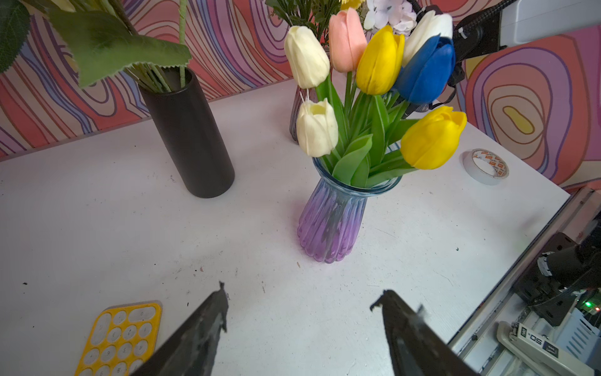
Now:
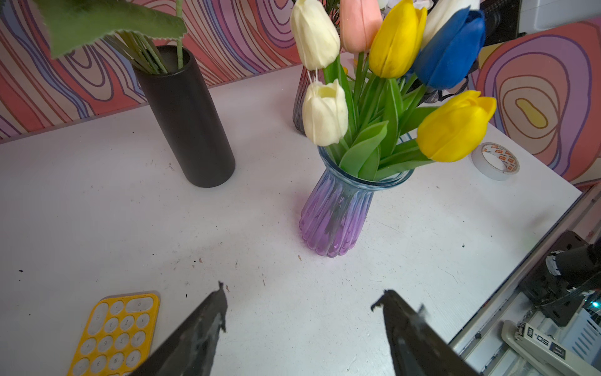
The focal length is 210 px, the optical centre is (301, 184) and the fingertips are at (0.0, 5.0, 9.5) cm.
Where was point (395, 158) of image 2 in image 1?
[384, 166]
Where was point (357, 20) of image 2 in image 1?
[344, 45]
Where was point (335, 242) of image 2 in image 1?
[332, 248]
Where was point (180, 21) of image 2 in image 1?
[185, 48]
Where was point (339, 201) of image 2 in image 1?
[334, 208]
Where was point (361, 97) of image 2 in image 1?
[351, 111]
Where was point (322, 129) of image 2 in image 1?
[315, 142]
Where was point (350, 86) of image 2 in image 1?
[341, 101]
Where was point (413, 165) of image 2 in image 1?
[400, 173]
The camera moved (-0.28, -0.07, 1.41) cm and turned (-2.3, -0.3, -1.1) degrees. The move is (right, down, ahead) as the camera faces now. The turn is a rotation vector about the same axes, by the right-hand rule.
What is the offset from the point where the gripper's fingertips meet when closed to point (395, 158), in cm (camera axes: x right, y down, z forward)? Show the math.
Match in image 1: (384, 166)
Lens distortion: small
With the camera's turn undone = (384, 166) rotated by (2.3, 0.3, 1.1) degrees = (386, 159)
Parallax in x = 386 - 395 = -9 px, too small to triangulate
Depth by eye ≈ 19.3 cm
Right of the camera = (x - centre x) · depth / focal length = (395 - 301) · 19.3 / 210 = 8.6 cm
Down from the camera = (y - centre y) · depth / focal length = (158 - 184) · 19.3 / 210 = -2.4 cm
From the fingertips = (right, down, depth) - fingertips = (8.6, -2.4, 19.3) - (0.0, 5.0, 9.5) = (8.6, -7.4, 9.8) cm
Between the fingers? no
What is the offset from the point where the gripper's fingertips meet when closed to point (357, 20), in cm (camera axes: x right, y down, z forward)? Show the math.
Match in image 1: (344, 45)
Lens distortion: small
With the camera's turn undone = (344, 45) rotated by (2.3, 0.3, 1.1) degrees = (349, 33)
Parallax in y = 33 - 20 = 13 px
Pixels from centre = 33 - 184 = -151 px
Depth = (focal length · move down - pixels from centre · move ahead) / parallax = (210 · (-0.07) - (-151) · 1.41) / 13 = (-14.7 - (-212.91)) / 13 = 198.21 / 13 = 15.2 cm
Right of the camera ≈ 4.0 cm
Down from the camera ≈ -11.1 cm
From the fingertips = (right, down, depth) - fingertips = (4.0, -11.1, 15.2) - (0.0, 5.0, 9.5) = (4.0, -16.1, 5.7) cm
Between the fingers? no
